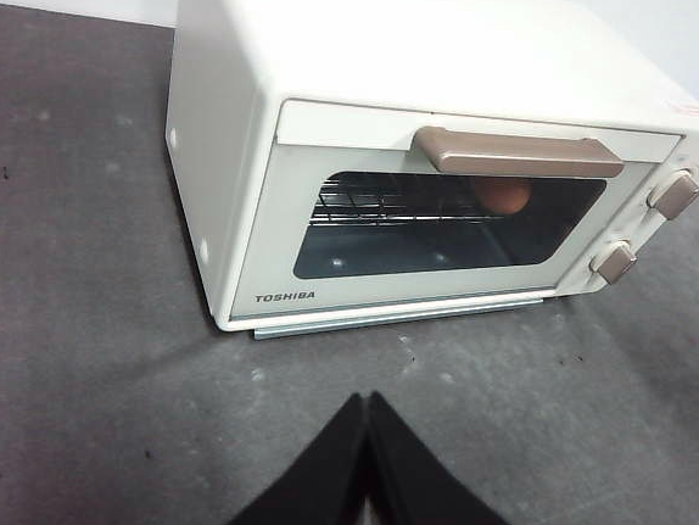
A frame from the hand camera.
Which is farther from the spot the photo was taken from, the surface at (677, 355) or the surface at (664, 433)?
The surface at (677, 355)
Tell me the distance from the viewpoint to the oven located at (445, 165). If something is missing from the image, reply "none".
About 0.275 metres
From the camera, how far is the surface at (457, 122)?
About 0.291 metres
